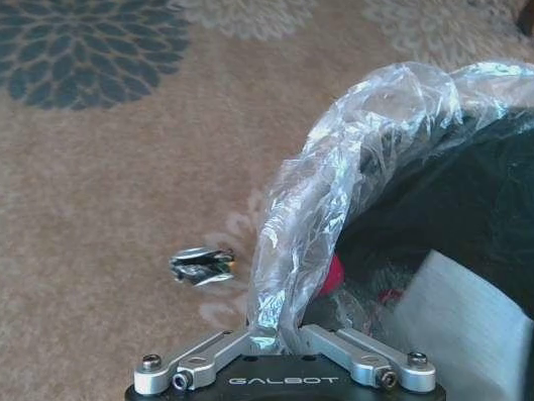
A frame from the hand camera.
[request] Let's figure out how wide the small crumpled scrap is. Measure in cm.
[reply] 4.5
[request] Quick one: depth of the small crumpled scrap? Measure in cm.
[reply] 46.6
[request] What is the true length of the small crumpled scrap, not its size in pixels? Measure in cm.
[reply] 7.2
